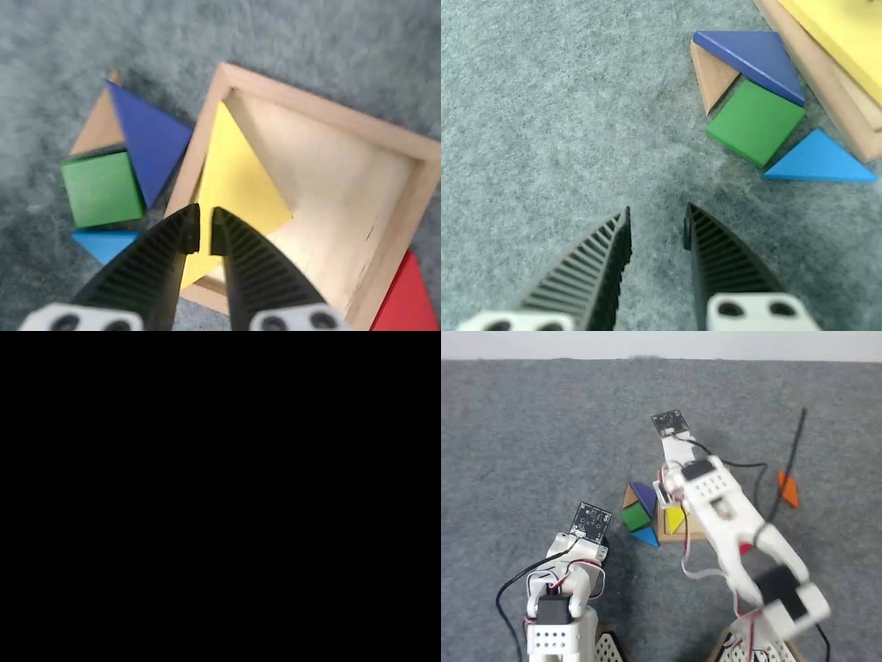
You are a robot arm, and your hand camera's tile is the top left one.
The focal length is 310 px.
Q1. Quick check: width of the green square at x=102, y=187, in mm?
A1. 38 millimeters

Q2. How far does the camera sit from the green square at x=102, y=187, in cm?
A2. 16.5 centimeters

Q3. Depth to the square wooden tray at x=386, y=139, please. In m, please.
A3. 0.151 meters

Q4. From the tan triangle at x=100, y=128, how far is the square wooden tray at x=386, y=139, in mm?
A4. 146 millimeters

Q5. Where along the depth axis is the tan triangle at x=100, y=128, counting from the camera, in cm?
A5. 16.9 centimeters

